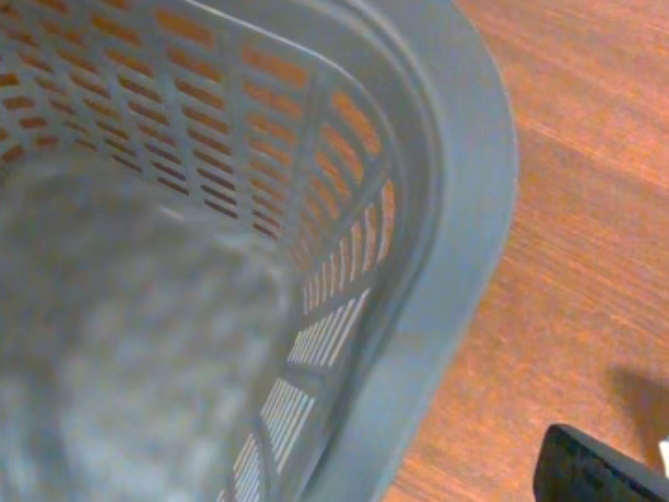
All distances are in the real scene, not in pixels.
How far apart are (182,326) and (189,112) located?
0.162 meters

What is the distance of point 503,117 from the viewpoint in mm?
152

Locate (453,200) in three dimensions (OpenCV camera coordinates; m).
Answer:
(0.027, -0.012, 0.148)

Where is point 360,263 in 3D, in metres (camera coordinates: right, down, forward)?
(0.009, 0.005, 0.221)

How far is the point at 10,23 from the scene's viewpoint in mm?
256

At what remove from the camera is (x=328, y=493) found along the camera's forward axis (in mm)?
132

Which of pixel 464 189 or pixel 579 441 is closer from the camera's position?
pixel 579 441

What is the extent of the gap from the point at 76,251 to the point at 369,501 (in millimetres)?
320

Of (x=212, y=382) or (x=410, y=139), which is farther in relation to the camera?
(x=212, y=382)

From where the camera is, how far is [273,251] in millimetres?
394

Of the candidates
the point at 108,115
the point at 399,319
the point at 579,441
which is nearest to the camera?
the point at 579,441

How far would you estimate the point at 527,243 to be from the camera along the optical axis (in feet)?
1.469

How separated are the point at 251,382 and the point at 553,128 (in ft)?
0.945

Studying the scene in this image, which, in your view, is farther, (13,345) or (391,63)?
(13,345)

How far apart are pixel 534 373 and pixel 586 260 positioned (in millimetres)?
89

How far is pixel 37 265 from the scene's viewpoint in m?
0.385

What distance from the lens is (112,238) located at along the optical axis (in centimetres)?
39.3

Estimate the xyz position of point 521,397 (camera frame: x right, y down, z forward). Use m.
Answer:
(0.122, 0.098, 0.423)

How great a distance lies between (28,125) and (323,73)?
272 mm

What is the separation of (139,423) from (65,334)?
0.253ft

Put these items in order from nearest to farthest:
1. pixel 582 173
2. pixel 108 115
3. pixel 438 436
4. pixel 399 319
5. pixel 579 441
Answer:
1. pixel 579 441
2. pixel 399 319
3. pixel 108 115
4. pixel 438 436
5. pixel 582 173

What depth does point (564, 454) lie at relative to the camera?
91 millimetres

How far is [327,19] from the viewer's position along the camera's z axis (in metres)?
0.165
